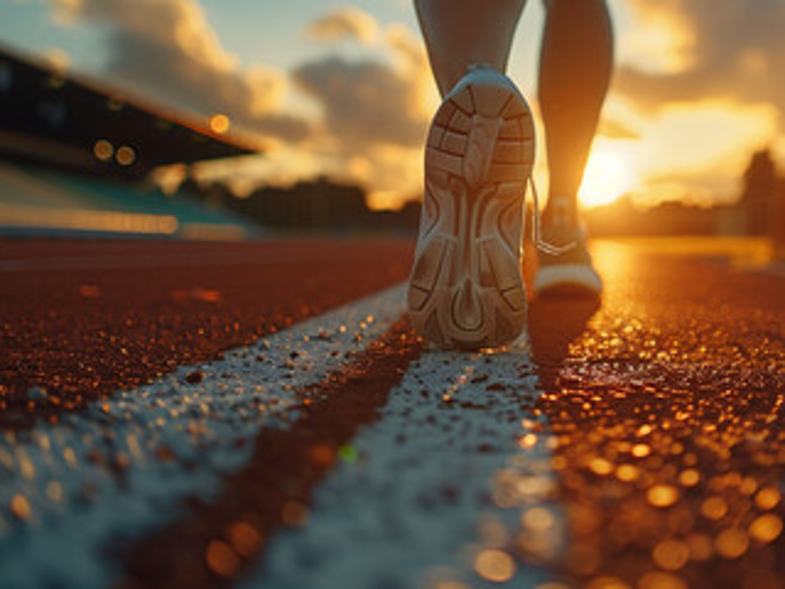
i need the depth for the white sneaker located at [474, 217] About 37.7 in
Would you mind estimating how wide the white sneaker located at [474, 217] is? About 3.6 in
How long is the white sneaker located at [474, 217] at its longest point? About 10.2 in
